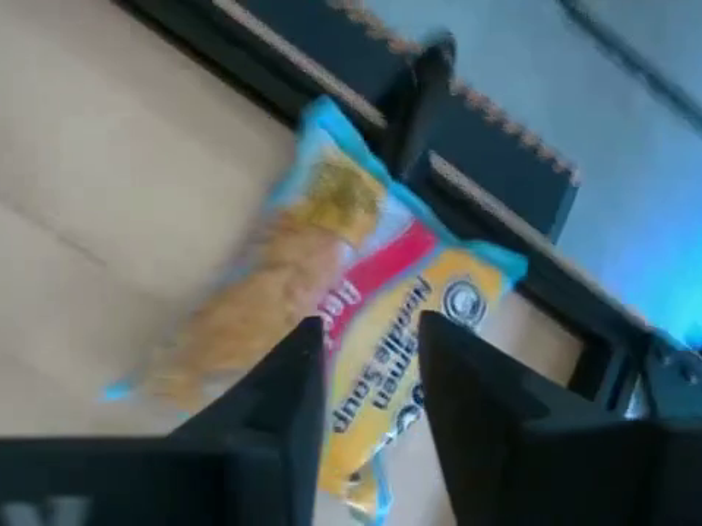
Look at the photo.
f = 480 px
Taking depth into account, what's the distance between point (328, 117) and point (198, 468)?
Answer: 0.189 meters
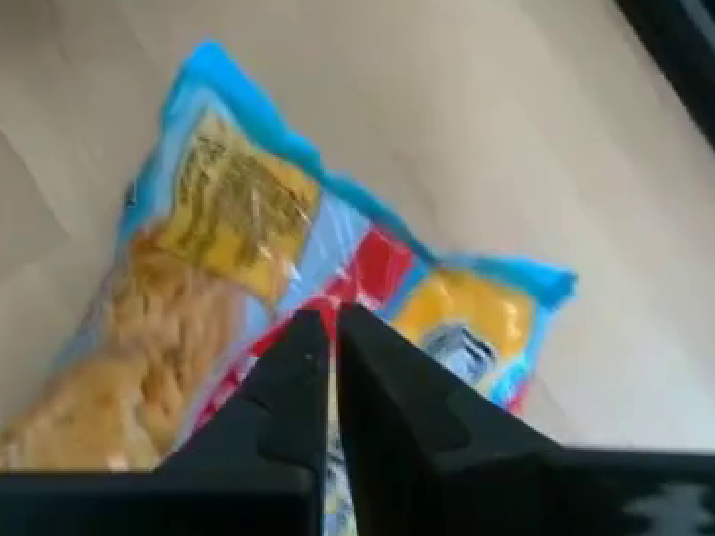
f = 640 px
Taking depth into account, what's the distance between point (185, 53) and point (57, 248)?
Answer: 0.068 meters
